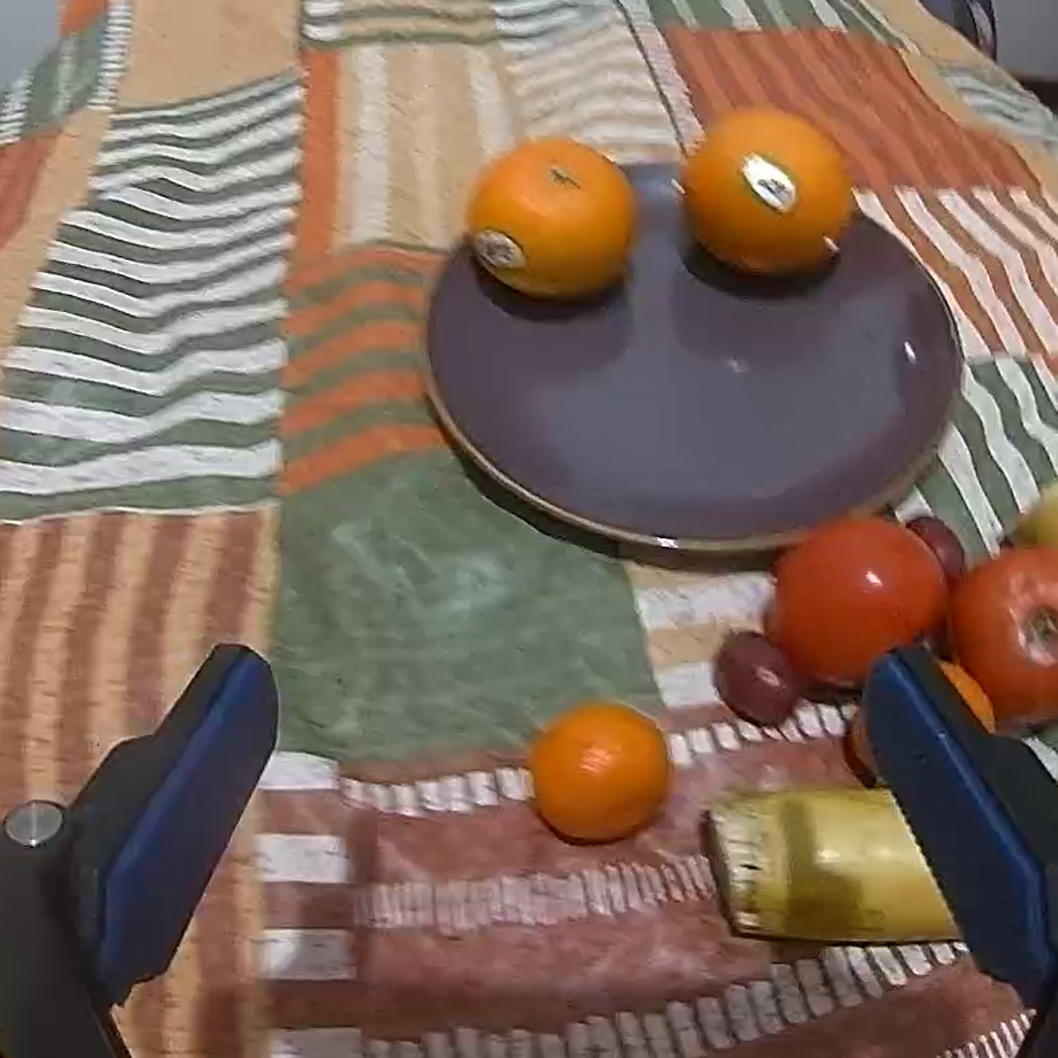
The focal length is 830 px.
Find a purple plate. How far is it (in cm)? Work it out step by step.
Location: (693, 386)
Edges: (427, 320), (948, 415)
Size in pixels = √((948 - 427)² + (415 - 320)²) = 530 px
Actual size ≈ 18.5 cm
Depth = focal length × actual size / size in pixels = 830 × 18.5 / 530 = 29.0 cm
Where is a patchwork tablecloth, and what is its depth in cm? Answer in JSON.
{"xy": [438, 627], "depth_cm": 22.7}
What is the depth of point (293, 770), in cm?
18.8
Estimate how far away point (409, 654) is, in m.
0.222
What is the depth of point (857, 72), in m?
0.445
